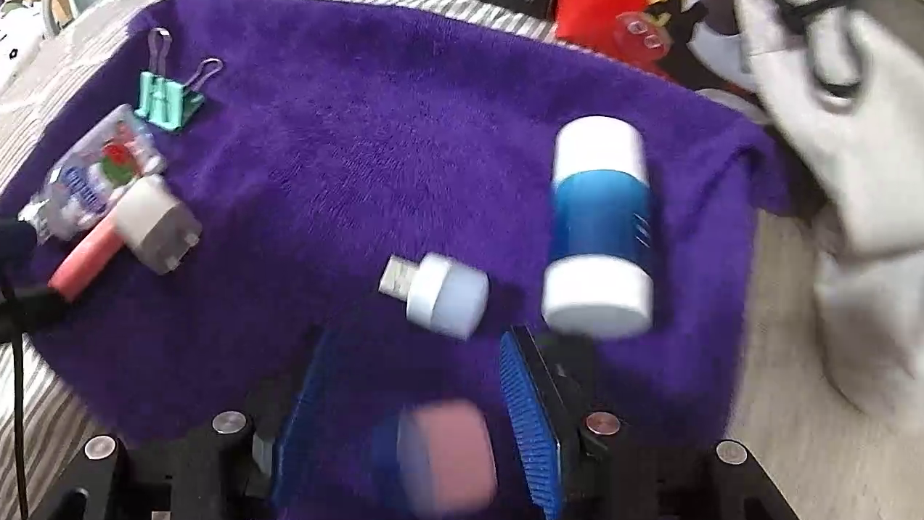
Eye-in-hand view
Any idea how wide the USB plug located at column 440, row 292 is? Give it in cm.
2.4
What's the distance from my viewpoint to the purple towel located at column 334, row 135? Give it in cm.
20.1
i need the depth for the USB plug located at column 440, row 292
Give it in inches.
5.5
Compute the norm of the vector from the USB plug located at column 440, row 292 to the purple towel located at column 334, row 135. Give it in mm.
99
